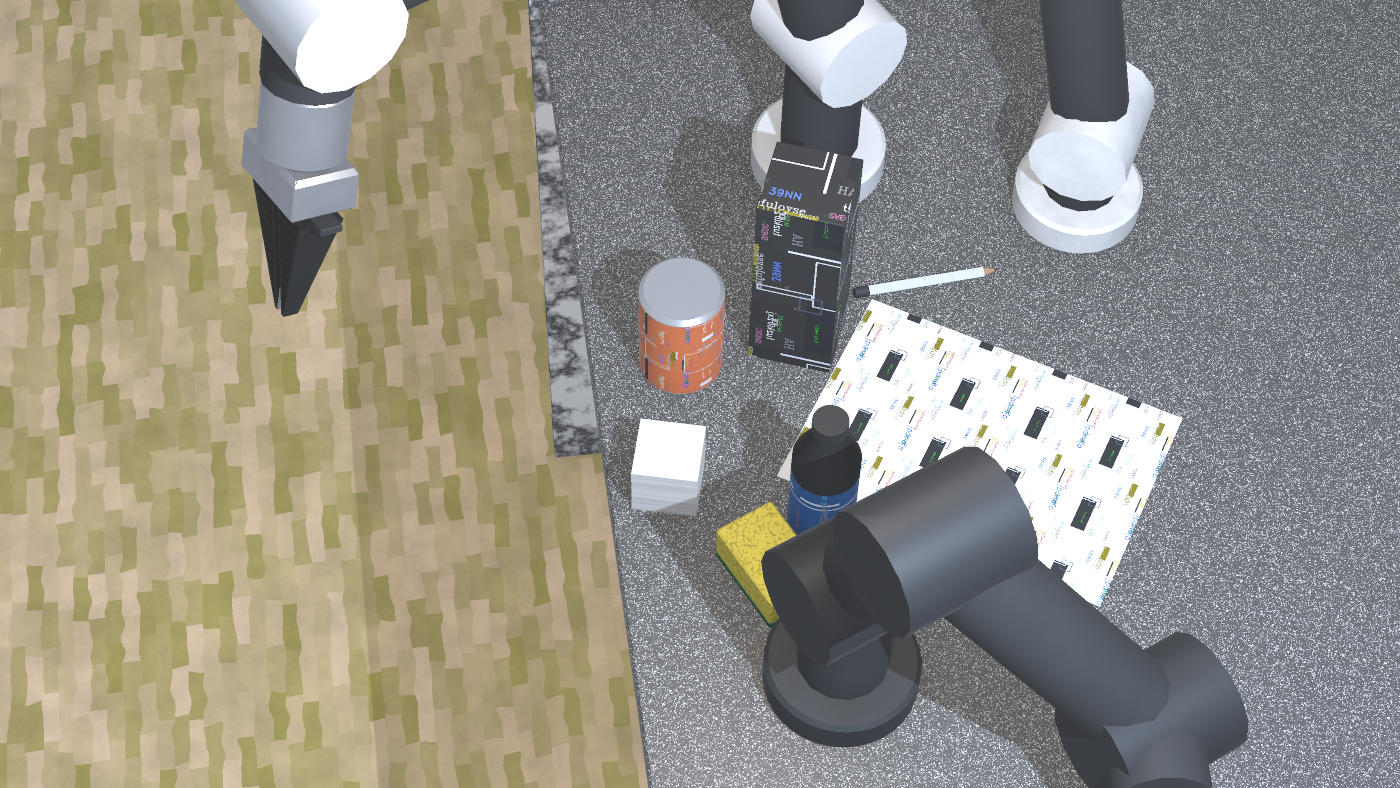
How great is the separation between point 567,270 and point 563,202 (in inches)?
4.86

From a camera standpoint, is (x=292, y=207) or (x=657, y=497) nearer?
(x=292, y=207)

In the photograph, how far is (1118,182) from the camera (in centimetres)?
226.0

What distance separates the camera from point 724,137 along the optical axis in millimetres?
2421

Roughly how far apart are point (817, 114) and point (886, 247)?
146mm

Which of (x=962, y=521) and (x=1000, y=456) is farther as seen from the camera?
(x=1000, y=456)

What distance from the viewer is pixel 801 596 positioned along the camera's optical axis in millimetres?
1923

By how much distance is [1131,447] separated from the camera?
7.327 ft

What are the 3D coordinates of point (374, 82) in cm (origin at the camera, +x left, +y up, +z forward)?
(45.0, 43.0, 353.8)

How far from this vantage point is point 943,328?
2.30 m

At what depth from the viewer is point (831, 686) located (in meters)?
2.04

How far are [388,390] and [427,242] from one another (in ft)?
0.79

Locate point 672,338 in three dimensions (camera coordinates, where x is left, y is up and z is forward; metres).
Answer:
(0.023, 0.047, 2.183)

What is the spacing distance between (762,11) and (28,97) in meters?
1.60

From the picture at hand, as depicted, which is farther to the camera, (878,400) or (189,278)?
(189,278)

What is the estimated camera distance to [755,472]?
2.21 meters

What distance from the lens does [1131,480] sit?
221.4 centimetres
